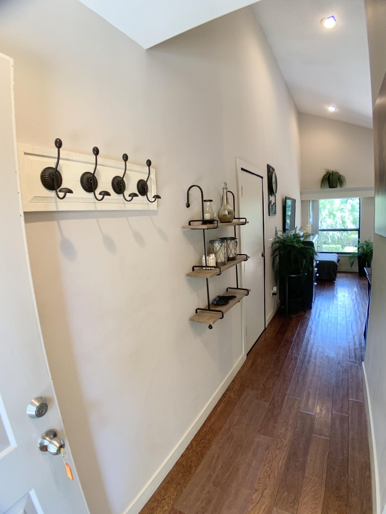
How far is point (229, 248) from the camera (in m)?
2.123
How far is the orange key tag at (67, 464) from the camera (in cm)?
82.2
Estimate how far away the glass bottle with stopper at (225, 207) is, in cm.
202.5
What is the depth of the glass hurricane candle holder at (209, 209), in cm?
186.7
